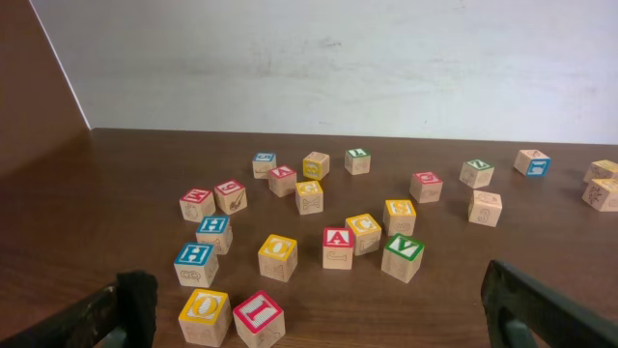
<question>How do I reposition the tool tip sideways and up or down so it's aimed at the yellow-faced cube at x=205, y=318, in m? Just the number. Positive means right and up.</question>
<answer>(-0.080, -0.132)</answer>
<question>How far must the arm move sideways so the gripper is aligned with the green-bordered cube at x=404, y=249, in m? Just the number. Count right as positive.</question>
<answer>+0.092</answer>
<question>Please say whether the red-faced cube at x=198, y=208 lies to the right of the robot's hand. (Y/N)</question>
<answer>N.</answer>
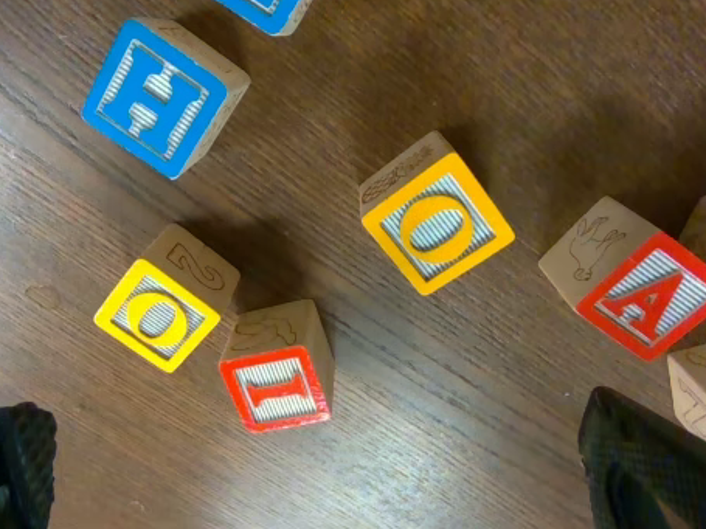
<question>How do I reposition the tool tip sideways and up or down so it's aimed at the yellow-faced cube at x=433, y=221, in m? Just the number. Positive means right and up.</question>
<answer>(+0.035, +0.021)</answer>
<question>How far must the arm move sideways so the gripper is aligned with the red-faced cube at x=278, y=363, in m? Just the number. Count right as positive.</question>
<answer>-0.007</answer>
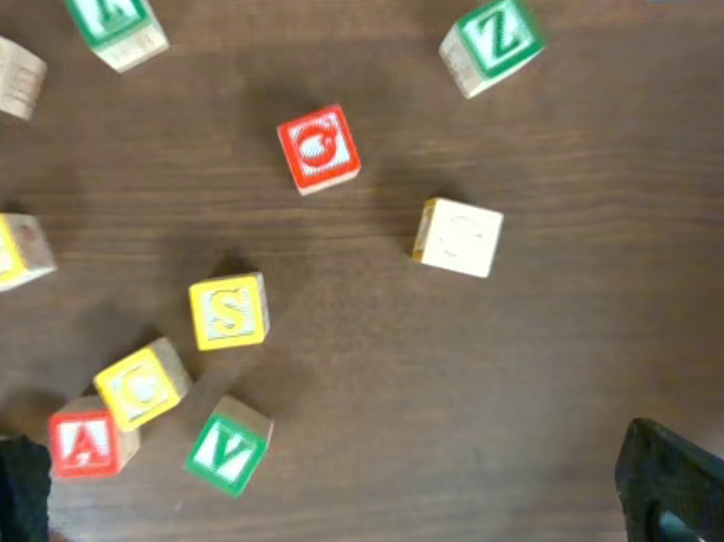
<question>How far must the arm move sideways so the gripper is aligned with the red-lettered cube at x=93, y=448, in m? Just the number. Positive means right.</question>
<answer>-0.104</answer>
